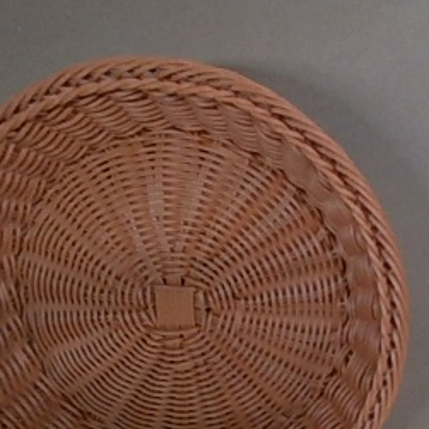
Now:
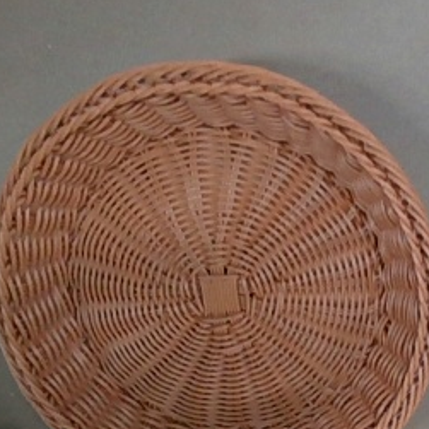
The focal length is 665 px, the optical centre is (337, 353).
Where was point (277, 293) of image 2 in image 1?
[235, 310]
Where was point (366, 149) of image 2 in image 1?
[338, 169]
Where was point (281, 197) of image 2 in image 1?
[247, 210]
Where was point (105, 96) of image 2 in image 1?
[67, 85]
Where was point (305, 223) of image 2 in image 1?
[270, 240]
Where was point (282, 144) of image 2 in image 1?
[254, 155]
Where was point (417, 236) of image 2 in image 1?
[385, 265]
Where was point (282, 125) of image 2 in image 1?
[254, 135]
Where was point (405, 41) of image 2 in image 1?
[392, 62]
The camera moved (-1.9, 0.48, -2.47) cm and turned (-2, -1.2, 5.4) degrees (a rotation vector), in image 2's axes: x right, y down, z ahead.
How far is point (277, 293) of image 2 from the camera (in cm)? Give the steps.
In image 1: (235, 310)
Lens distortion: small
With the camera's turn undone = (235, 310) rotated by (2, 1.2, -5.4) degrees = (244, 296)
Disparity in x = 244 - 277 = -33 px
Pixels from centre = 244 - 337 = -93 px
Depth = (focal length * move right - pixels from centre * move ahead) / disparity = (665 * (-1.9) - (-93) * (-2.47)) / (-33) = (-1263.5 - 229.71) / (-33) = -1493.21 / (-33) = 45.2 cm
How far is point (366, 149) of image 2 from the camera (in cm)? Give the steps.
In image 1: (338, 169)
Lens distortion: small
With the camera's turn undone = (338, 169) rotated by (2, 1.2, -5.4) degrees = (333, 144)
Disparity in x = 333 - 366 = -33 px
Pixels from centre = 333 - 337 = -4 px
Depth = (focal length * move right - pixels from centre * move ahead) / disparity = (665 * (-1.9) - (-4) * (-2.47)) / (-33) = (-1263.5 - 9.88) / (-33) = -1273.38 / (-33) = 38.6 cm
